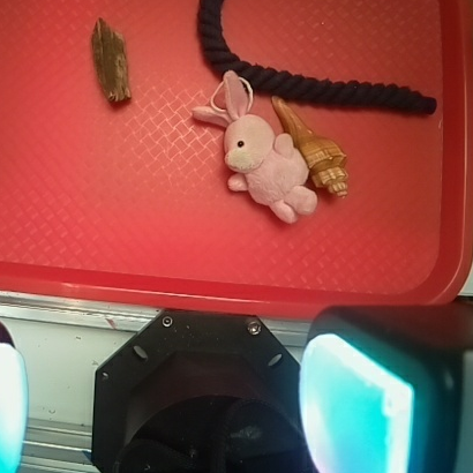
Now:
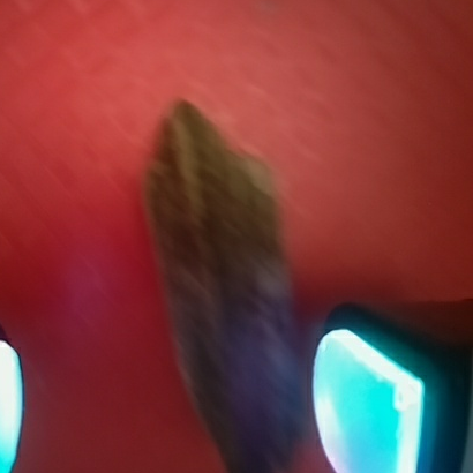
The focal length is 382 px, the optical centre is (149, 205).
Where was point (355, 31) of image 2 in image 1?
[140, 6]
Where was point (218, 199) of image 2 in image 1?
[94, 50]
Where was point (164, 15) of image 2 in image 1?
[83, 4]
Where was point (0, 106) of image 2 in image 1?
[32, 30]
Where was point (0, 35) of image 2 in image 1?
[33, 10]
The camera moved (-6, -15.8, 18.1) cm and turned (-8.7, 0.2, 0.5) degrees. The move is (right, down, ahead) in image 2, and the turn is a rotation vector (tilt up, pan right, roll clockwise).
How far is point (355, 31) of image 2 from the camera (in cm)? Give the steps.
Match in image 1: (140, 6)
Lens distortion: too large to triangulate
Estimated depth ≈ 8.8 cm
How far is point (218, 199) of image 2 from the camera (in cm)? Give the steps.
Match in image 1: (94, 50)
Lens distortion: small
With the camera's turn undone = (94, 50) rotated by (8.7, -0.2, -0.5) degrees = (87, -22)
Shift in y = -22 - 199 = -221 px
Pixels from centre = -22 - 205 = -227 px
Depth = (focal length · move down - pixels from centre · move ahead) / shift = (382 · (-15.8) - (-227) · 18.1) / (-221) = (-6035.6 - (-4108.7)) / (-221) = -1926.9 / (-221) = 8.7 cm
